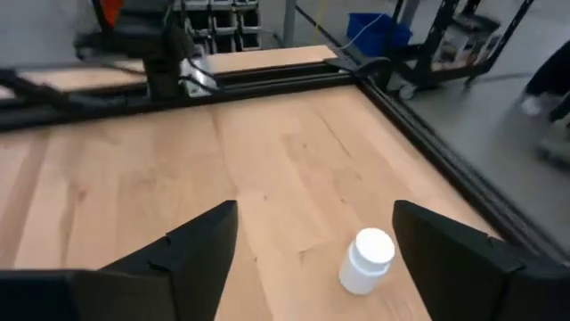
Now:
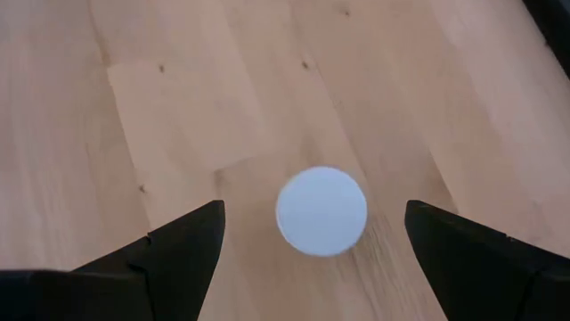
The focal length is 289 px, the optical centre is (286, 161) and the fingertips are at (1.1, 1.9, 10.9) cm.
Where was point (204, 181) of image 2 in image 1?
[293, 257]
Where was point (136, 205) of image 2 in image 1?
[253, 269]
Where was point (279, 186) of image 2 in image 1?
[337, 260]
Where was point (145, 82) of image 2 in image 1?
[257, 204]
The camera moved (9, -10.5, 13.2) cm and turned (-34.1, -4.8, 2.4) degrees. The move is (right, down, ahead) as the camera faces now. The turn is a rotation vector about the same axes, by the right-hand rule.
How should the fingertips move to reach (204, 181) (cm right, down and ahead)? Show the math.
Same point in image 1: (293, 257)
Lens distortion: small
With the camera's turn undone = (293, 257) rotated by (34.1, 4.8, -2.4) degrees = (318, 79)
Parallax in x = 318 - 204 = 114 px
Pixels from centre = 318 - 286 = 32 px
Depth = (focal length * move right - pixels from centre * move ahead) / parallax = (289 * 9 - 32 * 13.2) / 114 = (2601 - 422.4) / 114 = 2178.6 / 114 = 19.1 cm
Right of the camera = (x - centre x) * depth / focal length = (204 - 286) * 19.1 / 289 = -5.4 cm
Down from the camera = (y - centre y) * depth / focal length = (181 - 161) * 19.1 / 289 = 1.3 cm
From the fingertips = (right, down, depth) - fingertips = (-5.4, 1.3, 19.1) - (1.1, 1.9, 10.9) = (-6.5, -0.6, 8.2) cm
Between the fingers? no
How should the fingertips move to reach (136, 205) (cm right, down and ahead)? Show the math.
Same point in image 1: (253, 269)
Lens distortion: small
With the camera's turn undone = (253, 269) rotated by (34.1, 4.8, -2.4) degrees = (280, 92)
Parallax in x = 280 - 136 = 144 px
Pixels from centre = 280 - 286 = -6 px
Depth = (focal length * move right - pixels from centre * move ahead) / parallax = (289 * 9 - (-6) * 13.2) / 144 = (2601 - (-79.2)) / 144 = 2680.2 / 144 = 18.6 cm
Right of the camera = (x - centre x) * depth / focal length = (136 - 286) * 18.6 / 289 = -9.7 cm
Down from the camera = (y - centre y) * depth / focal length = (205 - 161) * 18.6 / 289 = 2.8 cm
From the fingertips = (right, down, depth) - fingertips = (-9.7, 2.8, 18.6) - (1.1, 1.9, 10.9) = (-10.8, 0.9, 7.7) cm
Between the fingers? no
